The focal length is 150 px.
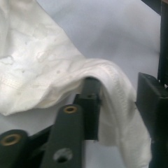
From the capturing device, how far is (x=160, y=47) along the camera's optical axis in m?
0.289

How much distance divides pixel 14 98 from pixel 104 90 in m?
0.080

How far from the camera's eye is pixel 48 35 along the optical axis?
173 mm

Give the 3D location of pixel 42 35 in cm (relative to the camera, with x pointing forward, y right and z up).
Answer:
(17.2, -4.4, 5.2)

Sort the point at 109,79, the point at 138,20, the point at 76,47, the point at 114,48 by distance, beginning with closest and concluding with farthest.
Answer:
the point at 109,79 < the point at 76,47 < the point at 114,48 < the point at 138,20

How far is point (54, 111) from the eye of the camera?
147 millimetres

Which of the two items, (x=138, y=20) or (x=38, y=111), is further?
(x=138, y=20)

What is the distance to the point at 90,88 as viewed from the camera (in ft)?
0.294

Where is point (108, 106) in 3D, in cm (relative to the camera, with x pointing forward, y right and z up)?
(10.6, 1.7, -1.6)

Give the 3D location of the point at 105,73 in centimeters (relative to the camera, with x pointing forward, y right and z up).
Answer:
(10.4, 1.5, 0.7)

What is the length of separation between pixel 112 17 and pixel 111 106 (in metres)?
0.215

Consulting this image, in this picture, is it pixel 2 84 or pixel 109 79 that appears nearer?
pixel 109 79

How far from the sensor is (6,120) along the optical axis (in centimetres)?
13.5

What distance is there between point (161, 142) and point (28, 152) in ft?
0.210

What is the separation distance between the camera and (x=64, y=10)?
0.228m

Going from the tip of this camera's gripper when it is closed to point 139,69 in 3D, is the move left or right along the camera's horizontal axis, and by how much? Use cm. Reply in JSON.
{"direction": "right", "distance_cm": 6.3}

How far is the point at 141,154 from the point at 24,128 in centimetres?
9.8

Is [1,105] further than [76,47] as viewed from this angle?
No

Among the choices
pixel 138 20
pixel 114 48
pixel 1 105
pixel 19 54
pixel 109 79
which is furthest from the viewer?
pixel 138 20

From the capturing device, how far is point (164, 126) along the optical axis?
7.4cm

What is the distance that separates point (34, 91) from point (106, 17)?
0.200 meters

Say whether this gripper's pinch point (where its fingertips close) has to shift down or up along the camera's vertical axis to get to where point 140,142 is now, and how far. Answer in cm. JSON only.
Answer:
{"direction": "down", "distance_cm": 4.1}

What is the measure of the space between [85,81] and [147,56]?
0.196 meters

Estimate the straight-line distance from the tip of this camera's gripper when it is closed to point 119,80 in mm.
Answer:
5

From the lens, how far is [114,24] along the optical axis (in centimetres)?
26.1

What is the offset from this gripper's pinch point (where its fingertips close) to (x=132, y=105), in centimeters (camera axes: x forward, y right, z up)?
(0.3, 1.2, -1.5)

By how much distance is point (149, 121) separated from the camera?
0.271ft
